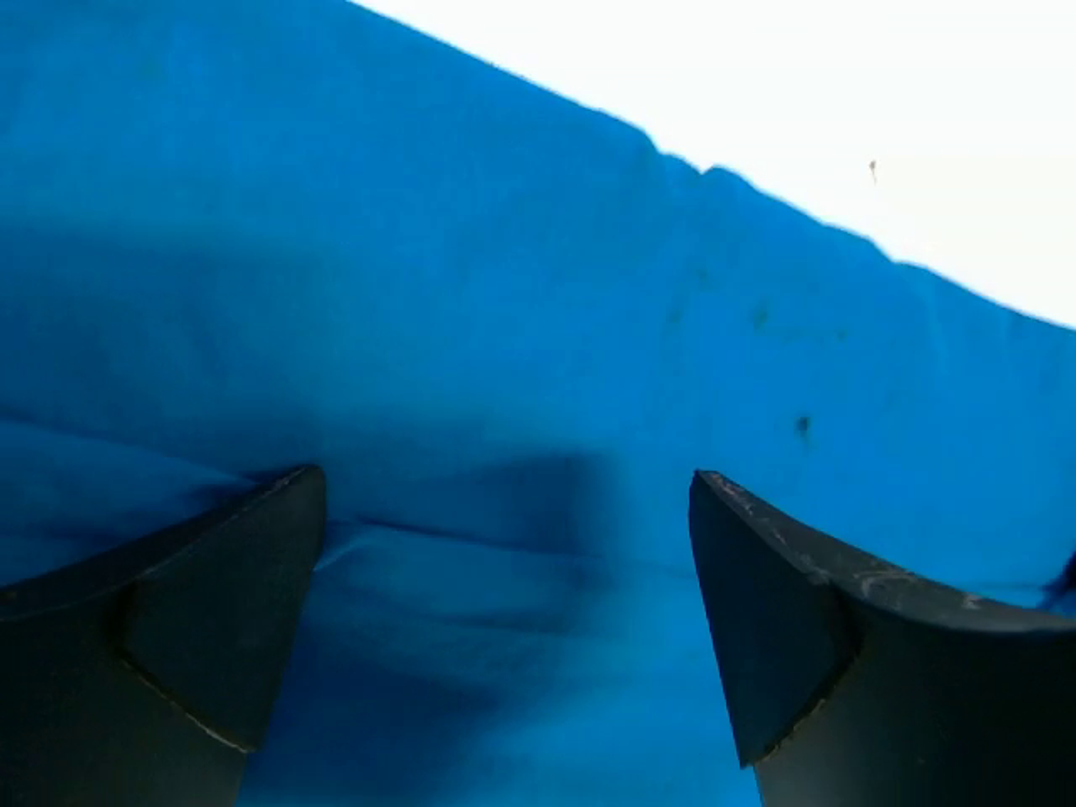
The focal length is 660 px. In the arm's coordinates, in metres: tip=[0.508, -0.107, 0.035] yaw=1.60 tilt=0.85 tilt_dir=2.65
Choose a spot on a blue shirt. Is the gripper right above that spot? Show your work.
Blue shirt: at (505, 305)
Going straight down, the gripper lands at: (472, 467)
Offset right in the image ≈ 0.007 m
Offset up in the image ≈ 0.040 m
Image right, in the arm's axes = (cos(yaw), sin(yaw)) = (cos(1.60), sin(1.60)) = (-0.029, 1.000)
Image up, in the arm's axes = (-sin(yaw), cos(yaw)) = (-1.000, -0.029)
Move = offset right × image right + offset up × image up = 0.007 × (-0.029, 1.000) + 0.040 × (-1.000, -0.029) = (-0.040, 0.006) m
Goal = tip + move = (0.508, -0.107) + (-0.040, 0.006) = (0.468, -0.101) m
Length of the move = √((-0.040)² + 0.006²) = 0.040 m
Lined up (within 0.02 m)? 0.040 ≥ 0.02, so no
